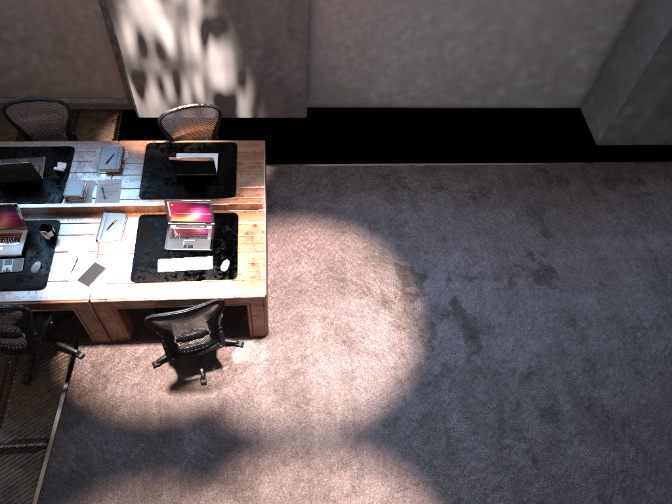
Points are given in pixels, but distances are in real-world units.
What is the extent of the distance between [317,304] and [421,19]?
321 cm

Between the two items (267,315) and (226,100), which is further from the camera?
(226,100)

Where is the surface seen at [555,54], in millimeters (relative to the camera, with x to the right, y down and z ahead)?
(2509, -2254, 6651)

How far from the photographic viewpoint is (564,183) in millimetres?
6599

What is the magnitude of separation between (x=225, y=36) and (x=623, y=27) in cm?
433

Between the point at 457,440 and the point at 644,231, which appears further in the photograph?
the point at 644,231

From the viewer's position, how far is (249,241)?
16.3 ft

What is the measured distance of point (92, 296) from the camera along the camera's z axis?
4564 mm

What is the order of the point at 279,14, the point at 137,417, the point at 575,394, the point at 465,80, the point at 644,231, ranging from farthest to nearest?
the point at 465,80, the point at 644,231, the point at 279,14, the point at 575,394, the point at 137,417

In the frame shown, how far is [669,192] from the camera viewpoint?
6640mm

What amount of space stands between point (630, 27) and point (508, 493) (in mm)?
5002

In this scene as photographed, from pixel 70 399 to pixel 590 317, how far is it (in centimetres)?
477

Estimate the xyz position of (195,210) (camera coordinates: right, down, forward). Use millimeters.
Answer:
(-1177, -344, 4888)

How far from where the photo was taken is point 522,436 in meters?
4.92

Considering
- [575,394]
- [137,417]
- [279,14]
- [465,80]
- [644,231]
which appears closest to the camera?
[137,417]

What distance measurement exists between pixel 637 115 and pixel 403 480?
4.89 meters

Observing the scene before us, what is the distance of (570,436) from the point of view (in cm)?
495

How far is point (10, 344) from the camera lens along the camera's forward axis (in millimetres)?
4561

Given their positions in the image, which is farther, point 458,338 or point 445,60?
point 445,60

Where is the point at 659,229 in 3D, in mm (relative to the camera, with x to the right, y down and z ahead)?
(3514, -246, 6314)

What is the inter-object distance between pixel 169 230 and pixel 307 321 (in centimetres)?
149

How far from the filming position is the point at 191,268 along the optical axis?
474 centimetres

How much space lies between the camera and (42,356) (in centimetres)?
503
